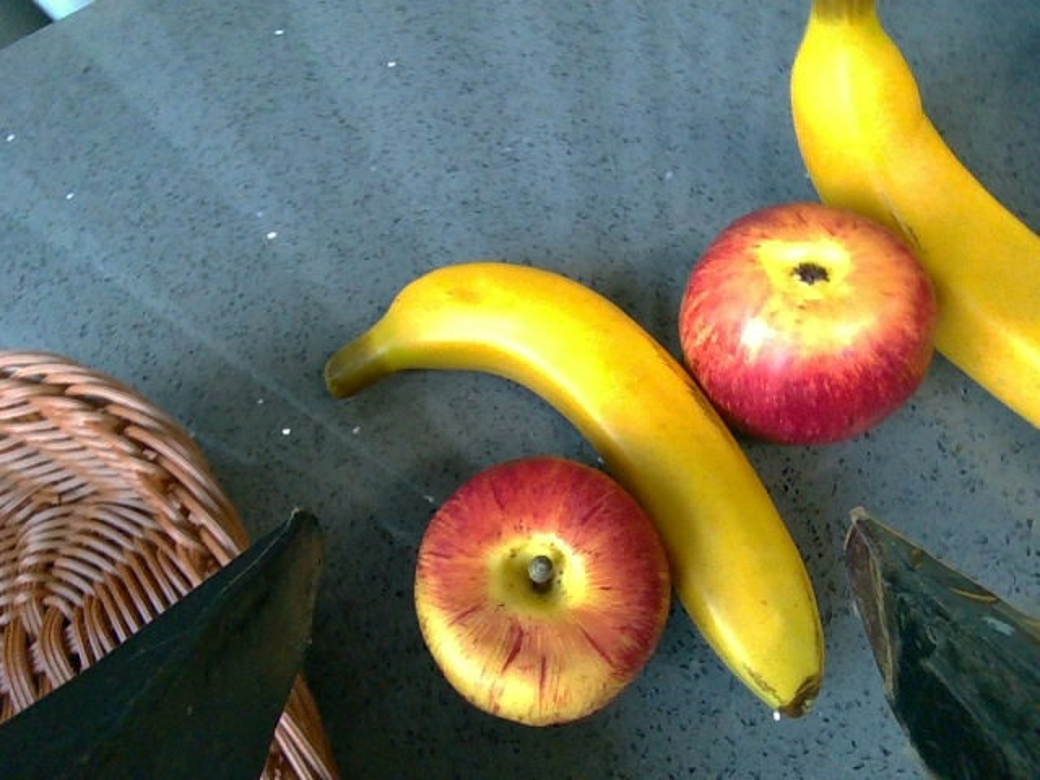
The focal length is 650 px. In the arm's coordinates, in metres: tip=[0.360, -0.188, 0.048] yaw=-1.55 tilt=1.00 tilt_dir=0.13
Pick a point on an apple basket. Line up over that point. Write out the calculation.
Apple basket: at (117, 519)
Spot straight below the gripper: (593, 605)
Offset right in the picture: about -0.177 m
Offset up in the picture: about 0.041 m
Picture right, in the arm's axes = (cos(yaw), sin(yaw)) = (cos(-1.55), sin(-1.55)) = (0.021, -1.000)
Picture up, in the arm's axes = (-sin(yaw), cos(yaw)) = (1.000, 0.021)
Move = offset right * picture right + offset up * picture up = -0.177 * (0.021, -1.000) + 0.041 * (1.000, 0.021) = (0.037, 0.178) m
New position = tip + move = (0.360, -0.188) + (0.037, 0.178) = (0.397, -0.010) m
Distance to move = sqrt(0.037^2 + 0.178^2) = 0.182 m
Already lined up (within 0.02 m)? 0.182 >= 0.02, so no
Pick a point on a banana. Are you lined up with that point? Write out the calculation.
Banana: at (528, 325)
Spot straight below the gripper: (593, 605)
Offset right in the picture: about -0.017 m
Offset up in the picture: about 0.090 m
Picture right, in the arm's axes = (cos(yaw), sin(yaw)) = (cos(-1.55), sin(-1.55)) = (0.021, -1.000)
Picture up, in the arm's axes = (-sin(yaw), cos(yaw)) = (1.000, 0.021)
Move = offset right * picture right + offset up * picture up = -0.017 * (0.021, -1.000) + 0.090 * (1.000, 0.021) = (0.090, 0.019) m
New position = tip + move = (0.360, -0.188) + (0.090, 0.019) = (0.450, -0.169) m
Distance to move = sqrt(0.090^2 + 0.019^2) = 0.092 m
Lined up (within 0.02 m)? 0.092 >= 0.02, so no
